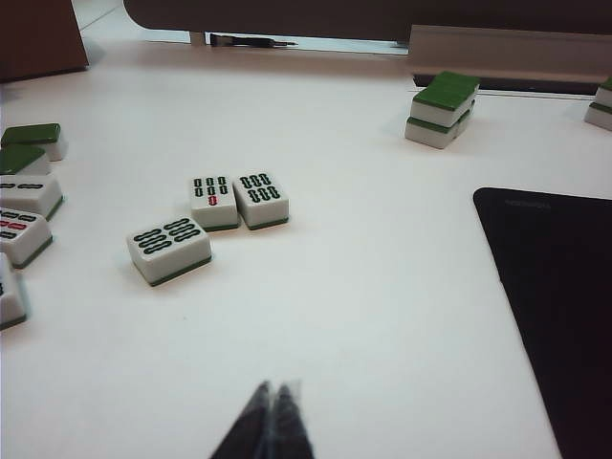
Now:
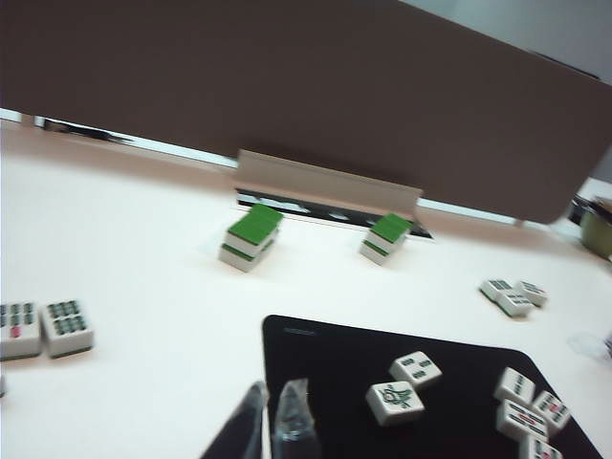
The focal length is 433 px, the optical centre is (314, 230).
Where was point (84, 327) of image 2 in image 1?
[279, 196]
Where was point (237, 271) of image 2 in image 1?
[430, 148]
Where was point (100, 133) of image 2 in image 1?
[264, 41]
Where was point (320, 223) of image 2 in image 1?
[525, 95]
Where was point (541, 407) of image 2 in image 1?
out of view
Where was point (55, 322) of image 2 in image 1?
[250, 191]
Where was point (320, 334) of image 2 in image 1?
[553, 206]
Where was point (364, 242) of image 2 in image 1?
[593, 105]
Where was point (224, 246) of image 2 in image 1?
[411, 120]
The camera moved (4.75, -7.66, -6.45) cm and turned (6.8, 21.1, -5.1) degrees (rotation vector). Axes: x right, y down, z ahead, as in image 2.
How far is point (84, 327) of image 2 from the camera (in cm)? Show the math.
In image 1: (279, 196)
Lens distortion: small
With the camera's turn undone = (279, 196) rotated by (-6.8, -21.1, 5.1) degrees = (107, 236)
Shift in y = 236 - 327 = -91 px
Pixels from centre = 236 - 230 = 6 px
Depth = (focal length * move down - pixels from centre * move ahead) / shift = (433 * (-7.66) - 6 * (-6.45)) / (-91) = (-3316.78 - (-38.7)) / (-91) = -3278.08 / (-91) = 36.0 cm
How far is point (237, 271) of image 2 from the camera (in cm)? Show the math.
In image 1: (430, 148)
Lens distortion: small
With the camera's turn undone = (430, 148) rotated by (-6.8, -21.1, 5.1) degrees = (272, 206)
Shift in y = 206 - 271 = -65 px
Pixels from centre = 206 - 230 = -24 px
Depth = (focal length * move down - pixels from centre * move ahead) / shift = (433 * (-7.66) - (-24) * (-6.45)) / (-65) = (-3316.78 - 154.8) / (-65) = -3471.58 / (-65) = 53.4 cm
